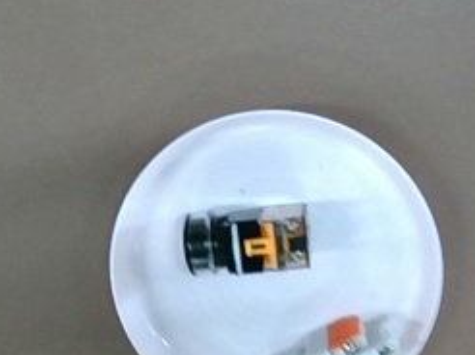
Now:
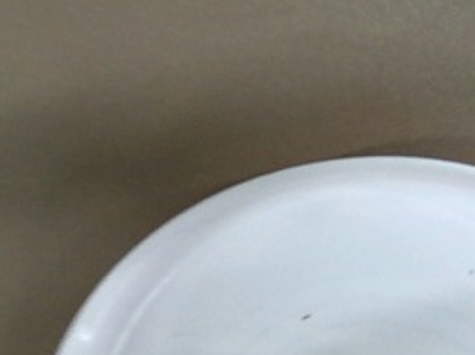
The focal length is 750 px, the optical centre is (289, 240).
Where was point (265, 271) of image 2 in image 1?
[221, 168]
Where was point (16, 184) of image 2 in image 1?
[100, 124]
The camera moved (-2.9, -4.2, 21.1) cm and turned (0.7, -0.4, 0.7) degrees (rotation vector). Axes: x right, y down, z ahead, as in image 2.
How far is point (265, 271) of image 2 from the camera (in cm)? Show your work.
Match in image 1: (221, 168)
Lens distortion: small
Corrected for the turn = (221, 168) rotated by (-0.7, 0.4, -0.7) degrees = (226, 178)
Shift in y = 178 - 271 = -93 px
Pixels from centre = 178 - 240 = -62 px
Depth = (focal length * move down - pixels from centre * move ahead) / shift = (750 * (-4.2) - (-62) * 21.1) / (-93) = (-3150 - (-1308.2)) / (-93) = -1841.8 / (-93) = 19.8 cm
